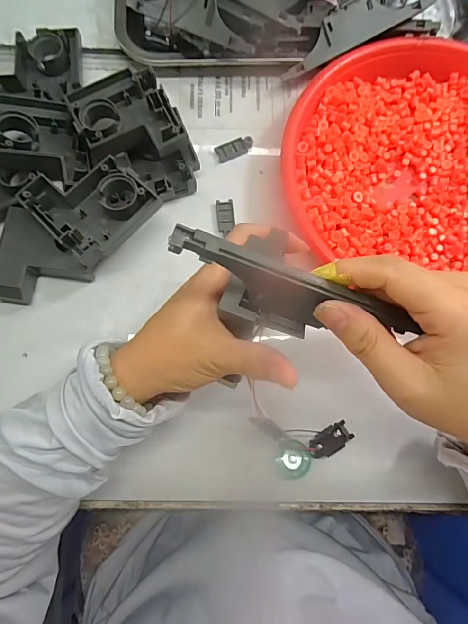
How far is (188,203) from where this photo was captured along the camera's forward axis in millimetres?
335

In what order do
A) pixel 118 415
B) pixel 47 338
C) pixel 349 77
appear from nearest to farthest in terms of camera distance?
pixel 118 415, pixel 47 338, pixel 349 77

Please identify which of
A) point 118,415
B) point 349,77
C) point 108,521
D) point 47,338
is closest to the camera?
point 118,415

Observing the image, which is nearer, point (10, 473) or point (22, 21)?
point (10, 473)

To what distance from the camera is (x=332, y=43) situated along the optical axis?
13.29 inches

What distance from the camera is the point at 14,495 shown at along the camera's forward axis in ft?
0.734

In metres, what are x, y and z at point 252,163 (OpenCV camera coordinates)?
(0.017, -0.136, 0.345)

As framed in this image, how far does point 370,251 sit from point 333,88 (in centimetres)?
15.2

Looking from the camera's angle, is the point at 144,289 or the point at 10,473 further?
the point at 144,289

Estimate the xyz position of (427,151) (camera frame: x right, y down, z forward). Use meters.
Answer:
(0.175, -0.145, 0.342)

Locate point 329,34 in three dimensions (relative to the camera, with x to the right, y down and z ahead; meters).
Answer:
(0.085, -0.247, 0.336)

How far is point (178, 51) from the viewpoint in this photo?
0.362 m

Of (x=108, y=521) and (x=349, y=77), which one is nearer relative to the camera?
(x=349, y=77)

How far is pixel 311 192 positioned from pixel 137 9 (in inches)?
9.59

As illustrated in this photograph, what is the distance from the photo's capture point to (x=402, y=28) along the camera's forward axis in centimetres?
33.6

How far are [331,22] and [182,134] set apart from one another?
6.81 inches

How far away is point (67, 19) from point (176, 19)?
0.122 metres

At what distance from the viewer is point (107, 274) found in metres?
0.320

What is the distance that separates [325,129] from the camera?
0.330 m

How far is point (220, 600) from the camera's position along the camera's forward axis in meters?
0.242

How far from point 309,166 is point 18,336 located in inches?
10.98

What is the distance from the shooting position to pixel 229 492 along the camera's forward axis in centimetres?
29.3

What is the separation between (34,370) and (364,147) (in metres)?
0.337
